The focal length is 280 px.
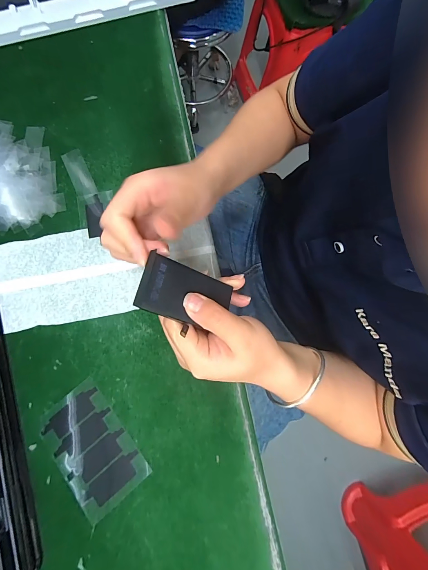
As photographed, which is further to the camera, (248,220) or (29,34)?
(248,220)

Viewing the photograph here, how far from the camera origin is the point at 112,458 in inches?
10.51

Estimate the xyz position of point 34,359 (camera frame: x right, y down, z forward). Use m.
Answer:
(-0.170, 0.064, 0.267)

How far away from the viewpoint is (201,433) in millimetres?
273

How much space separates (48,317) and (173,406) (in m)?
0.145

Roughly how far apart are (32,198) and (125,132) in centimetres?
12.5

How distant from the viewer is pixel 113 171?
0.283 metres

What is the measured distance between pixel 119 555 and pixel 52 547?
5.4 cm

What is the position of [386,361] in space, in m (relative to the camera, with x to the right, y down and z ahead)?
(0.143, 0.057, 0.260)

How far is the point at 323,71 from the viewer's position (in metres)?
0.244

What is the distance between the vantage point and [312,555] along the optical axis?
3.758ft

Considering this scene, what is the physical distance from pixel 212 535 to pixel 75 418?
0.481ft

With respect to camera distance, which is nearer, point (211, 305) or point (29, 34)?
point (211, 305)

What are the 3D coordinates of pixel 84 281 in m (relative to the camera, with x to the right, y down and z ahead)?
(-0.132, -0.008, 0.275)

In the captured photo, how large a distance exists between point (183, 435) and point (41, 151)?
1.060 ft

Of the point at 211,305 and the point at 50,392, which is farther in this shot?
the point at 50,392

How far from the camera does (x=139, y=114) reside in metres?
0.289

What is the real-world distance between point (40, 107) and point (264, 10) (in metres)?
0.830

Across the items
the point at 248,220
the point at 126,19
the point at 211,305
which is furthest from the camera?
the point at 248,220

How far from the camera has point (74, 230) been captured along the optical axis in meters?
0.276

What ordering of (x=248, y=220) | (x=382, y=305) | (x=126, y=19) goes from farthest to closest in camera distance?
1. (x=248, y=220)
2. (x=126, y=19)
3. (x=382, y=305)

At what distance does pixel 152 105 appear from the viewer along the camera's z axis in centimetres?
29.1

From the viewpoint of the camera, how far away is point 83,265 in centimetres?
27.6
